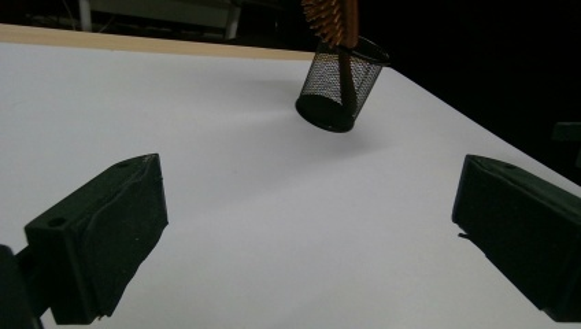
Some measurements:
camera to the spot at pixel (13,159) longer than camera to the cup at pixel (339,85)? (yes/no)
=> no
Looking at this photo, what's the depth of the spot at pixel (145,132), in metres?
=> It's about 0.261 metres away.
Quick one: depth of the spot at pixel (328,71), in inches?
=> About 13.2 inches from the camera.
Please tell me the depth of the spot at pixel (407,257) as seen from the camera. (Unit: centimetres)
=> Approximately 24.9 centimetres.
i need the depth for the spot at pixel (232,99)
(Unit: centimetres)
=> 35.5 centimetres from the camera.
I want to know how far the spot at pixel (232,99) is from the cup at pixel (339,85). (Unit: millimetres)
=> It comes to 126 millimetres.
